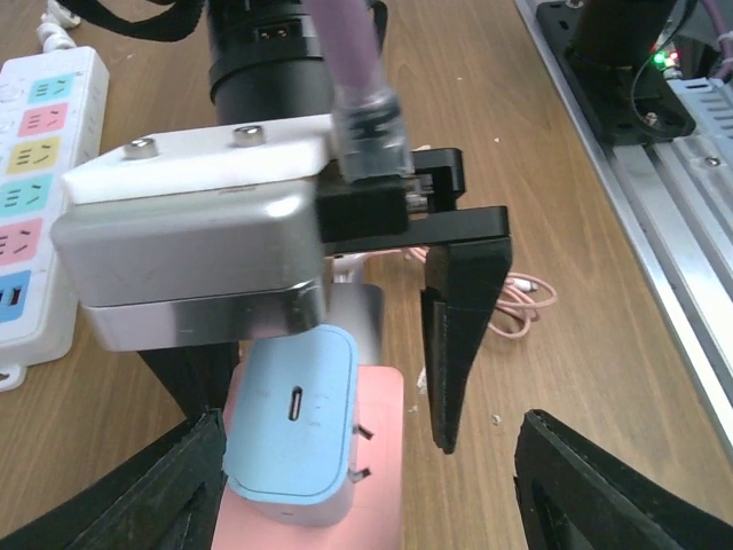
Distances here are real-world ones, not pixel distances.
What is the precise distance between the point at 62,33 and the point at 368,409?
489 millimetres

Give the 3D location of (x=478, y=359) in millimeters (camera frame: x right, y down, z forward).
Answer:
(62, 44, 247)

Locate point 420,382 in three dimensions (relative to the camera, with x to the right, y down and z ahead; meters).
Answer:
(0.030, 0.055, 0.242)

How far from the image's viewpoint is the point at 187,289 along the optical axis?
77mm

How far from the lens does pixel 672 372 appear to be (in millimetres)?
237

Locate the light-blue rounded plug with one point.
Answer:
(292,425)

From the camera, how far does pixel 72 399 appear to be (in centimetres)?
24.7

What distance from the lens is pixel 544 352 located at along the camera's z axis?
0.247 m

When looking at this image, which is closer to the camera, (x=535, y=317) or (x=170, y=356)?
(x=170, y=356)

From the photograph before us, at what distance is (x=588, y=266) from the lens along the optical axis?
0.909ft

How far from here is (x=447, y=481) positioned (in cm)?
21.4

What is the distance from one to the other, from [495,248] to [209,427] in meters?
0.087

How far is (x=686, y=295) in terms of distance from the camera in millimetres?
263

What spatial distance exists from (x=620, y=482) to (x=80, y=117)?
40.7 centimetres

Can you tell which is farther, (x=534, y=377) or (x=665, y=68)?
(x=665, y=68)

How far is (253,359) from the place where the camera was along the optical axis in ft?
0.407

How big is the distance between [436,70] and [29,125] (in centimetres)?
33.4

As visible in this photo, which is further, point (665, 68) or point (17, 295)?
point (665, 68)
